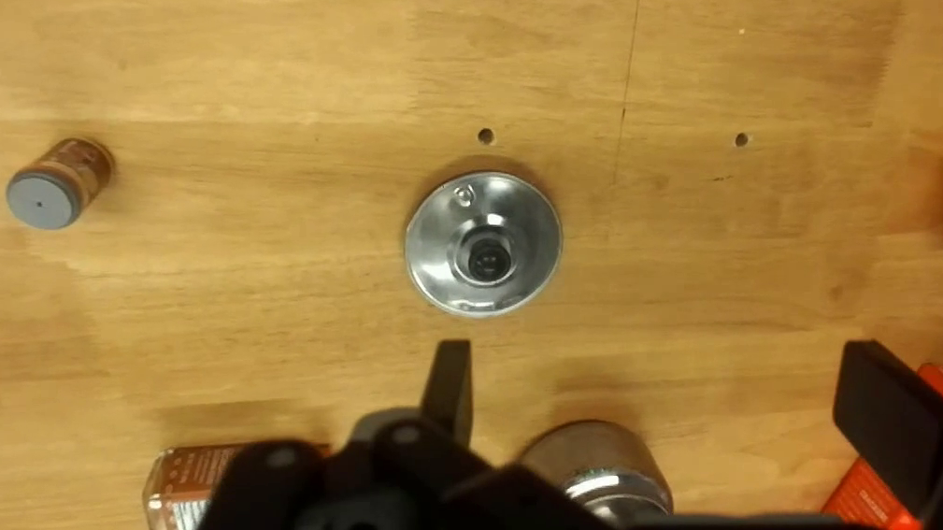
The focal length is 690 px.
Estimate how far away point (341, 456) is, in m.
0.116
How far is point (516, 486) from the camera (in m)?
0.093
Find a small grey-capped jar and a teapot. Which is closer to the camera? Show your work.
Small grey-capped jar: pixel (63, 183), depth ≈ 30.2 cm
Teapot: pixel (602, 468), depth ≈ 46.0 cm
Compare the depths: 30.2 < 46.0
Closer to the camera: small grey-capped jar
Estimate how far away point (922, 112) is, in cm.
44.4
